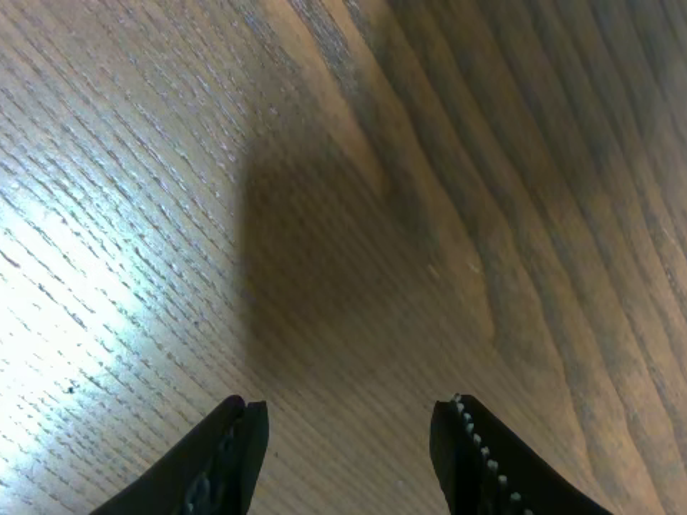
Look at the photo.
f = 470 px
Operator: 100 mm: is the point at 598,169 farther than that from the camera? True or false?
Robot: true
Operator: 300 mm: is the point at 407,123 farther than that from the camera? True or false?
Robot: false
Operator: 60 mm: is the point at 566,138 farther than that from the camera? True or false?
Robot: true
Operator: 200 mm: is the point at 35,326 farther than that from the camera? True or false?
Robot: false
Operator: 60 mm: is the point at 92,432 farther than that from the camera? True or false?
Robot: true
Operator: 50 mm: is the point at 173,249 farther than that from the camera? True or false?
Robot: true
